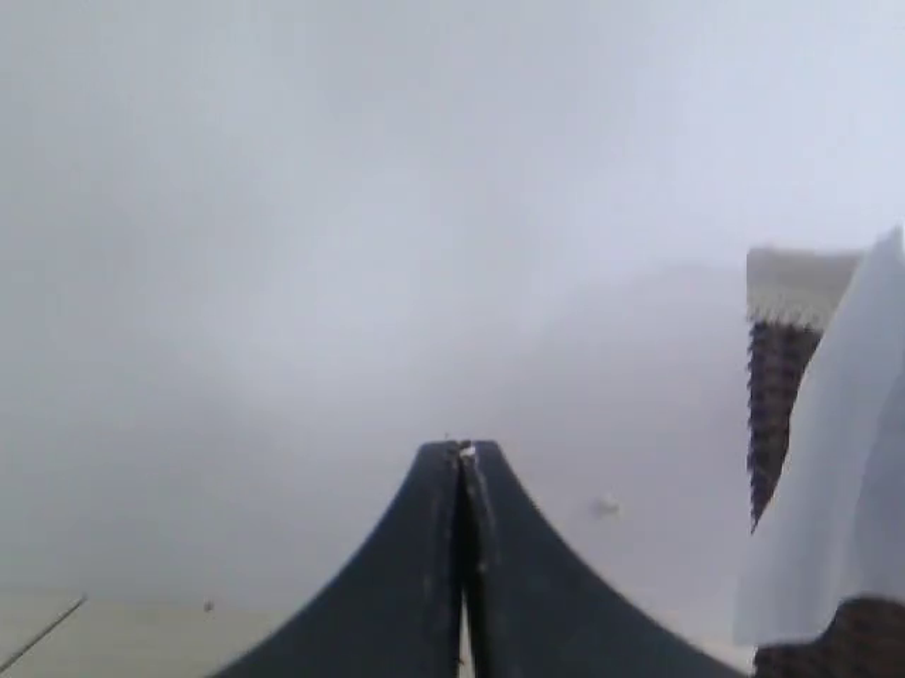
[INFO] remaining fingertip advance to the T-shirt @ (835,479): 19.8 centimetres.
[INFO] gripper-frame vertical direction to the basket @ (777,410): Down.
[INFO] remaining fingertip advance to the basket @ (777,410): 32.1 centimetres.
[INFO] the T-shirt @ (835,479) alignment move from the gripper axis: 19.0 centimetres to the right / 13.2 centimetres down.
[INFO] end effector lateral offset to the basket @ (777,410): 22.0 centimetres to the right.
